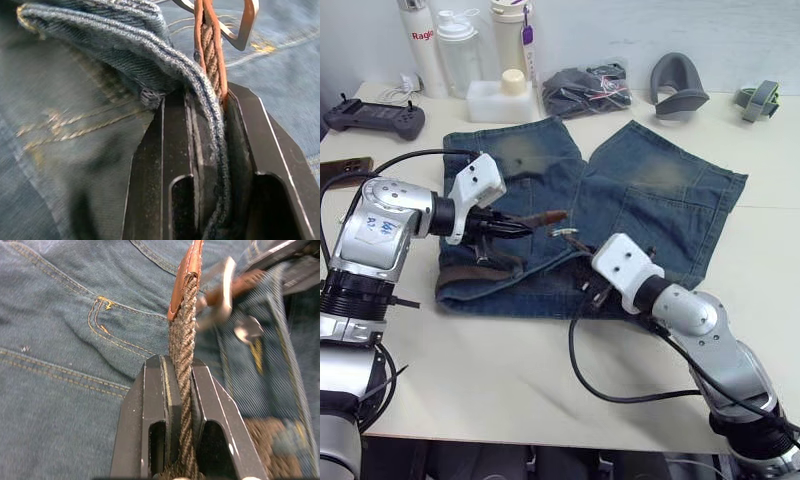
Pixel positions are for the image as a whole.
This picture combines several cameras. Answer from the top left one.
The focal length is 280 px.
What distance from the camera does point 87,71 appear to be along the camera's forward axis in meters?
0.139

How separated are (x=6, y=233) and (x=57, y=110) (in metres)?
0.051

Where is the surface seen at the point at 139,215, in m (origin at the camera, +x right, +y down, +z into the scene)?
(-0.004, 0.019, 0.056)

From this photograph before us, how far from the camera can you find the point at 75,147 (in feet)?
0.380

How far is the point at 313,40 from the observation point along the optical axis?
17.4cm

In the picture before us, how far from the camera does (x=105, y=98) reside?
0.131 meters

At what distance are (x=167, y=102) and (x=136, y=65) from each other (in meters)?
0.023

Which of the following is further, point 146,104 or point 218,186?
point 146,104

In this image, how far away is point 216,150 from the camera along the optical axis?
0.222 feet

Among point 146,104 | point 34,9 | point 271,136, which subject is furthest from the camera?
point 146,104

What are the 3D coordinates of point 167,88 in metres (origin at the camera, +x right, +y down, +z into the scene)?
(0.003, -0.010, 0.092)

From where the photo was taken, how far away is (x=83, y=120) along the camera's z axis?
12.3 centimetres

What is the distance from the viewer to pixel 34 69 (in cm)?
13.8

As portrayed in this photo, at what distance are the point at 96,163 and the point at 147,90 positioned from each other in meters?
0.036

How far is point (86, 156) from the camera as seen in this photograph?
0.374 feet

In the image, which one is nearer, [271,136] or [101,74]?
[271,136]

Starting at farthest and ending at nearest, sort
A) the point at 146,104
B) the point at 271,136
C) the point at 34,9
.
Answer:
1. the point at 146,104
2. the point at 34,9
3. the point at 271,136

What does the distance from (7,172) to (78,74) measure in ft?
0.175

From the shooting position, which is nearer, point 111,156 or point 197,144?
point 197,144

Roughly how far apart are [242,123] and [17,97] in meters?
0.106

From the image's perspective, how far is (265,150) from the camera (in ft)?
0.198

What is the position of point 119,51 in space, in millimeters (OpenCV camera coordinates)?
(-13, -23, 90)

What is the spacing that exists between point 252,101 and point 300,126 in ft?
0.250
